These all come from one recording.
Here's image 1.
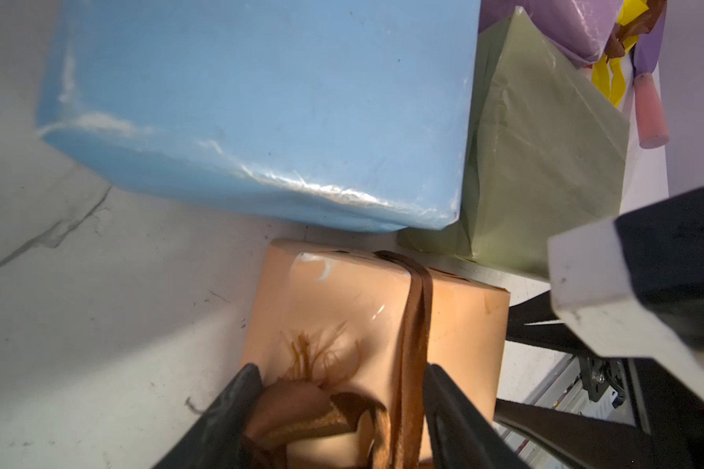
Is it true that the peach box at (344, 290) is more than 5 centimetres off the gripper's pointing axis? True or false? False.
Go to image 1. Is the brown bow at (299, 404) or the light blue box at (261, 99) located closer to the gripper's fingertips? The brown bow.
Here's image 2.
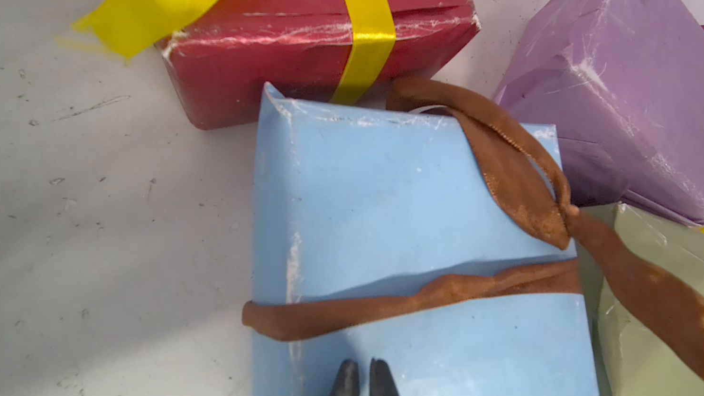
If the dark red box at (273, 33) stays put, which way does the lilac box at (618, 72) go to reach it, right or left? Left.
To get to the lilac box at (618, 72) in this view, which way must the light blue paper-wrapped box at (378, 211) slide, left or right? Right.
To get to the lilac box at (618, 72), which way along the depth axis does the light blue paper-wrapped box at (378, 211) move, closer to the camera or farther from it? Farther.
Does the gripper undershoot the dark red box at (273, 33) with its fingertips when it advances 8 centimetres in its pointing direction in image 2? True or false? False.
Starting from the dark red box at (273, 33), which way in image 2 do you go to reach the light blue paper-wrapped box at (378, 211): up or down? Down.
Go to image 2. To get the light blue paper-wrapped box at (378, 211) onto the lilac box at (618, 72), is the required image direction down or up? Up.
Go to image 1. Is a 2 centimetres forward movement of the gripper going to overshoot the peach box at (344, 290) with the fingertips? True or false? True.
